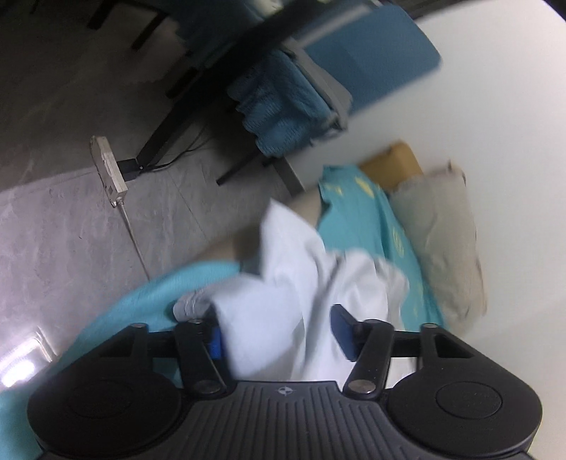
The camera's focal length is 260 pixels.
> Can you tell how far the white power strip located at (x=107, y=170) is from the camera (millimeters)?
It's roughly 463 mm from the lens.
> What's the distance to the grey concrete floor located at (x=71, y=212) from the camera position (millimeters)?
The depth is 395 mm.
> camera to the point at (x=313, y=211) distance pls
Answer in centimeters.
That's 32.5 cm.
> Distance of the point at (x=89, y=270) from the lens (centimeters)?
The depth is 39.7 cm.
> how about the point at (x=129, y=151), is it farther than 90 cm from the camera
No.
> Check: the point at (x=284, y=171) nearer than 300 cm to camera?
Yes.
